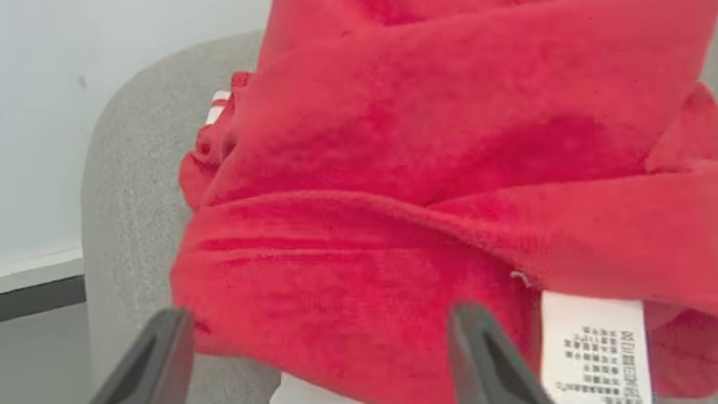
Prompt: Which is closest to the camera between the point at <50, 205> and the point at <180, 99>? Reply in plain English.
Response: Comparing the point at <50, 205> and the point at <180, 99>, the smaller distance from the camera belongs to the point at <180, 99>.

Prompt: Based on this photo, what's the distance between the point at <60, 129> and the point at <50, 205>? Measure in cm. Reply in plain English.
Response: In the real scene, the point at <60, 129> and the point at <50, 205> are separated by 8.6 cm, point to point.

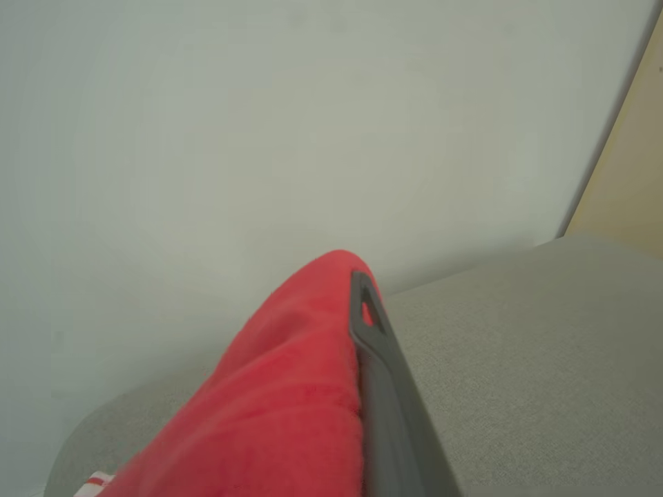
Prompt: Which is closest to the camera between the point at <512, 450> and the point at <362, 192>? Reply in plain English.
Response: Comparing the point at <512, 450> and the point at <362, 192>, the smaller distance from the camera belongs to the point at <512, 450>.

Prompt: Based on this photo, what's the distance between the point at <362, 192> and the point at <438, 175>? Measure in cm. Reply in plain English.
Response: In the real scene, the point at <362, 192> and the point at <438, 175> are separated by 14.4 cm, point to point.

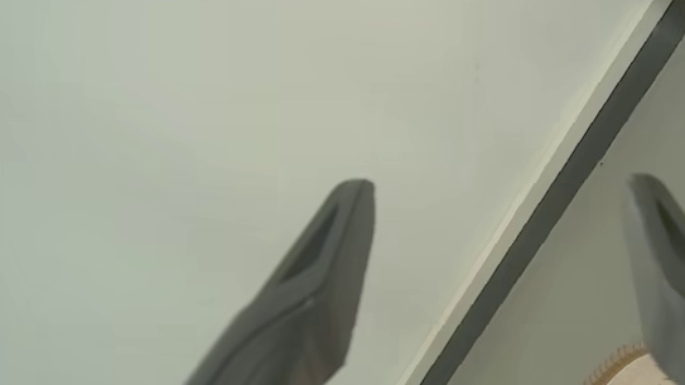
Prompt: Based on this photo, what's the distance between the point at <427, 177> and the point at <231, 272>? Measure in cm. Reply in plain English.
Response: In the real scene, the point at <427, 177> and the point at <231, 272> are separated by 24.9 cm, point to point.

